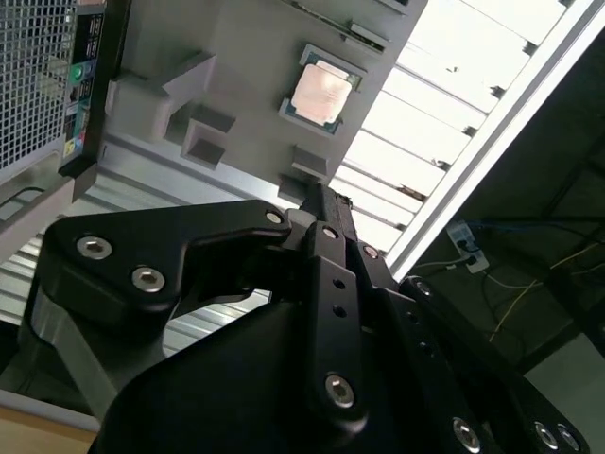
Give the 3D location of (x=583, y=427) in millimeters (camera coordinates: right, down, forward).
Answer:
(1110, 793, 1457)

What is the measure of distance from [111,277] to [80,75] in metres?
0.304

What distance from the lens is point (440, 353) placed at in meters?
0.084

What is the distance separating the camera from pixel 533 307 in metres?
1.531

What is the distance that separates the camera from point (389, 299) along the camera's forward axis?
0.317 ft

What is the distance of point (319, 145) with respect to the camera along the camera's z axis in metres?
0.358

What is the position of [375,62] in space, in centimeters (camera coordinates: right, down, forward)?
(6.3, -13.8, 31.6)

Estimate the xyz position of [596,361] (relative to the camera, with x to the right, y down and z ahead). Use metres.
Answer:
(1.181, 0.545, 1.477)

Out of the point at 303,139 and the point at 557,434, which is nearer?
the point at 557,434

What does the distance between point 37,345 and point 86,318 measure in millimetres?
18

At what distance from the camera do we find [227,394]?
61 mm

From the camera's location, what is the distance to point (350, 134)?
35.1 cm

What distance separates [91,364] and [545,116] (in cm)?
136.0

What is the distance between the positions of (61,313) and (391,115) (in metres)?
0.327

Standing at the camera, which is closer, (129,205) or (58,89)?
(58,89)

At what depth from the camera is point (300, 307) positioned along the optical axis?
8.9cm

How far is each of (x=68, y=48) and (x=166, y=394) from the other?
0.303 m

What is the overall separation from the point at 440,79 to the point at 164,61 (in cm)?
24.2

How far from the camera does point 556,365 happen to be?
1.620 meters

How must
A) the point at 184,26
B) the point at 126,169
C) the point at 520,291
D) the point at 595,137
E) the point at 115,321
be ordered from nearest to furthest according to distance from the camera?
the point at 115,321
the point at 184,26
the point at 126,169
the point at 595,137
the point at 520,291

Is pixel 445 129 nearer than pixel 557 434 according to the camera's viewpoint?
No

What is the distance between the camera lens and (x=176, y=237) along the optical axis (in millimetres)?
84

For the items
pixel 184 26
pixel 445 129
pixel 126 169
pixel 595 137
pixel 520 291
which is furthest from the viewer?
pixel 520 291
